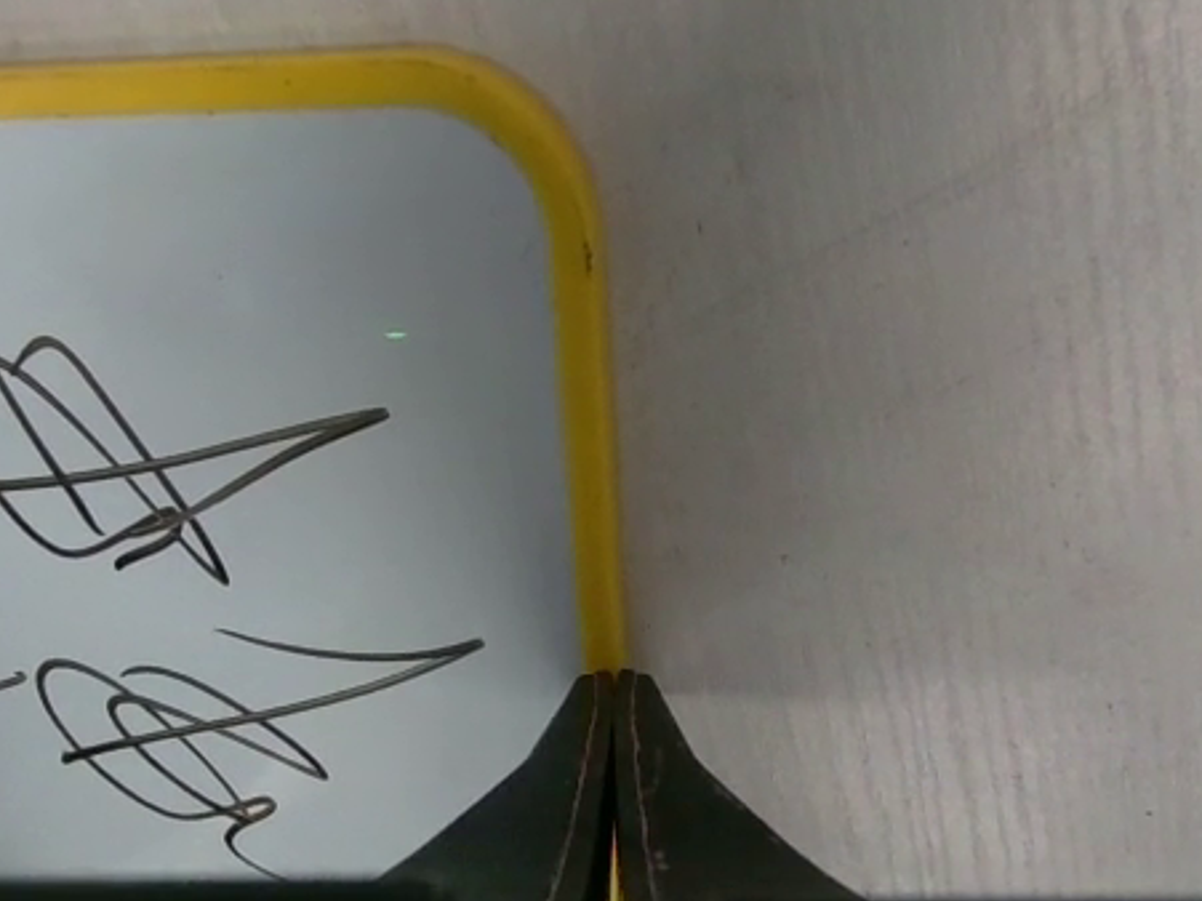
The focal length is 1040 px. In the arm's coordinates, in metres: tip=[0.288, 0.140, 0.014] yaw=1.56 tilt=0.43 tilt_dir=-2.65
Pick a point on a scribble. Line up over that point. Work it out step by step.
Scribble: pixel (171, 521)
Where the gripper would land: (617, 690)
Offset right in the image ≈ -0.067 m
Offset up in the image ≈ 0.021 m
Image right, in the arm's axes = (cos(yaw), sin(yaw)) = (cos(1.56), sin(1.56)) = (0.011, 1.000)
Image up, in the arm's axes = (-sin(yaw), cos(yaw)) = (-1.000, 0.011)
Move = offset right × image right + offset up × image up = -0.067 × (0.011, 1.000) + 0.021 × (-1.000, 0.011) = (-0.022, -0.067) m
New position = tip + move = (0.288, 0.140) + (-0.022, -0.067) = (0.266, 0.073) m
Distance to move = √((-0.022)² + (-0.067)²) = 0.071 m
Lined up already (within 0.02 m)? 0.071 ≥ 0.02, so no
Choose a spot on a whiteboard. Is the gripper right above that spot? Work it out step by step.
Whiteboard: pixel (249, 273)
Where the gripper would land: (617, 690)
Offset right in the image ≈ -0.048 m
Offset up in the image ≈ 0.058 m
Image right, in the arm's axes = (cos(yaw), sin(yaw)) = (cos(1.56), sin(1.56)) = (0.011, 1.000)
Image up, in the arm's axes = (-sin(yaw), cos(yaw)) = (-1.000, 0.011)
Move = offset right × image right + offset up × image up = -0.048 × (0.011, 1.000) + 0.058 × (-1.000, 0.011) = (-0.059, -0.047) m
New position = tip + move = (0.288, 0.140) + (-0.059, -0.047) = (0.229, 0.093) m
Distance to move = √((-0.059)² + (-0.047)²) = 0.075 m
Lined up (within 0.02 m)? 0.075 ≥ 0.02, so no
